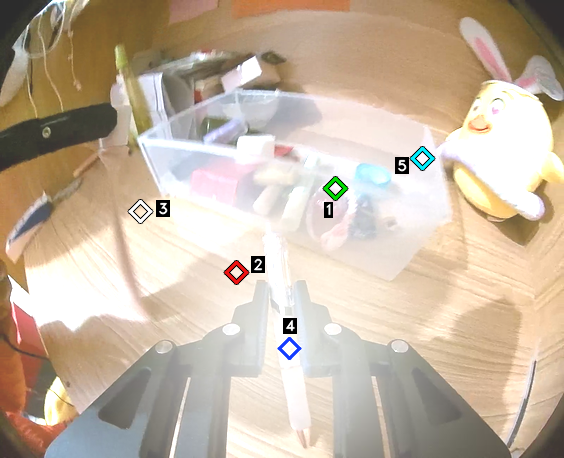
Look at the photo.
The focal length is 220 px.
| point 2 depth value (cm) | 15.9 |
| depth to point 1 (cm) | 11.2 |
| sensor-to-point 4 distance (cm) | 10.1 |
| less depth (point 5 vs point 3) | point 5 |
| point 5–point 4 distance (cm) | 20.5 |
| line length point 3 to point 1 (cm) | 21.4 |
